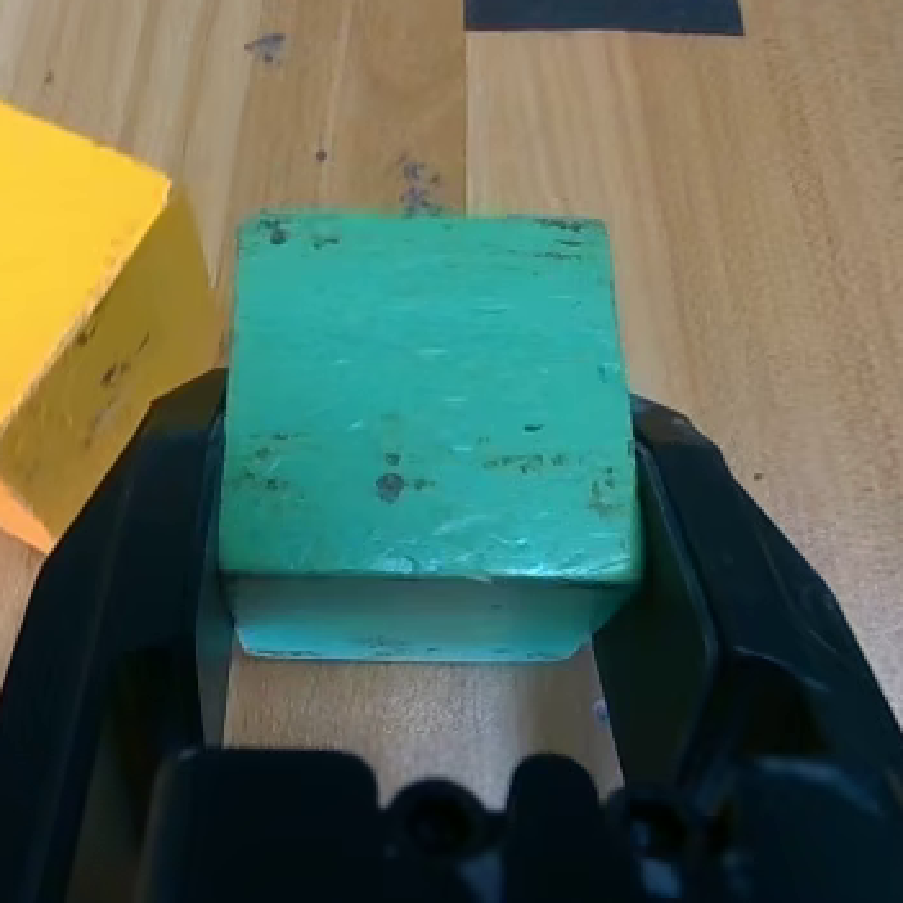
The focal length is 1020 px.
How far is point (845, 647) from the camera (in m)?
0.080
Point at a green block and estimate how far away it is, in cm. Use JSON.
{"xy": [430, 502], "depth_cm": 10.0}
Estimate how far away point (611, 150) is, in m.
0.173
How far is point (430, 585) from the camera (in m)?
0.099
